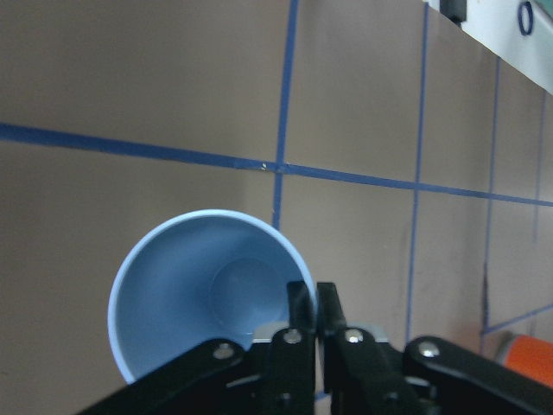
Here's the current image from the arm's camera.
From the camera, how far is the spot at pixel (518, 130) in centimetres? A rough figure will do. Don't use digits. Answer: seventy-four centimetres
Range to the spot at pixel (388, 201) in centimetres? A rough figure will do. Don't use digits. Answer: forty-nine centimetres
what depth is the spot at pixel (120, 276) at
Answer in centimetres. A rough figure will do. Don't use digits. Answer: seventeen centimetres
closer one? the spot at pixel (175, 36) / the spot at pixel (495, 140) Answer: the spot at pixel (175, 36)
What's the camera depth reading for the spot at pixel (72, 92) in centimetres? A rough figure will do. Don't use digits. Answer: twenty-six centimetres
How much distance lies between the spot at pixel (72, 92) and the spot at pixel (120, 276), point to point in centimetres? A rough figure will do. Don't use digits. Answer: fifteen centimetres
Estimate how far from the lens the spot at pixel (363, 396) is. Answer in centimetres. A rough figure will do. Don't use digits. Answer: eight centimetres
